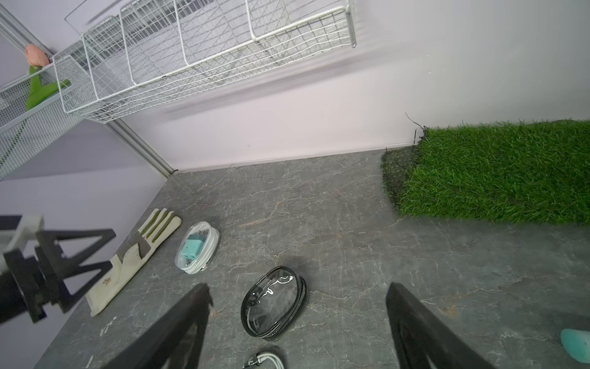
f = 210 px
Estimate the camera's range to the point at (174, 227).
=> 56.0 cm.
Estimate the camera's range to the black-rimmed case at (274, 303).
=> 35.1 cm.
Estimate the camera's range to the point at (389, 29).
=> 32.8 cm.
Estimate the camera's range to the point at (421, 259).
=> 31.7 cm.
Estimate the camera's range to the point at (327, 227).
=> 40.9 cm.
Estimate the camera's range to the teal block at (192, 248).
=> 45.1 cm.
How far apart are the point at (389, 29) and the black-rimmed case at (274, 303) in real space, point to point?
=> 45.9 cm.
